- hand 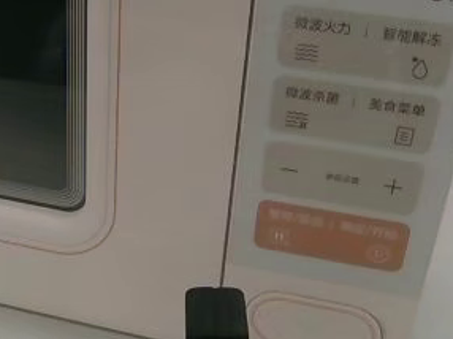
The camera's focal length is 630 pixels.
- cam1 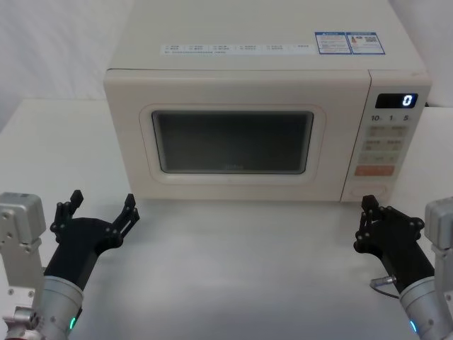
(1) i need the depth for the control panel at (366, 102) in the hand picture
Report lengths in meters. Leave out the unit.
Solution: 0.225
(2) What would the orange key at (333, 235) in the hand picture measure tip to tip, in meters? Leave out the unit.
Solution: 0.060
